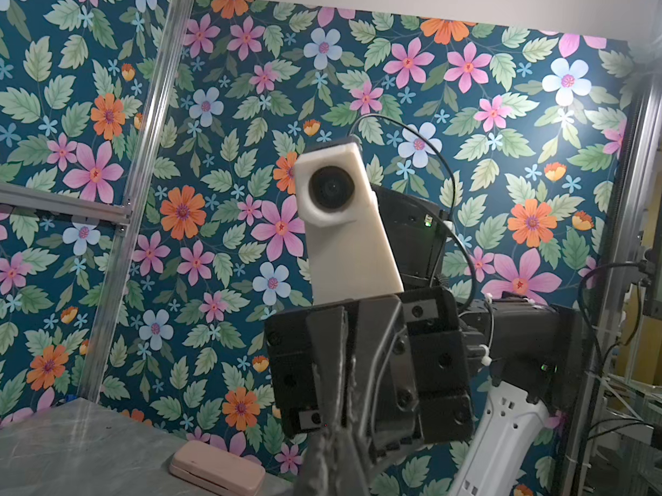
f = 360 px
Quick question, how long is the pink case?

6.5 inches

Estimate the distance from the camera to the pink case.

25.1 inches

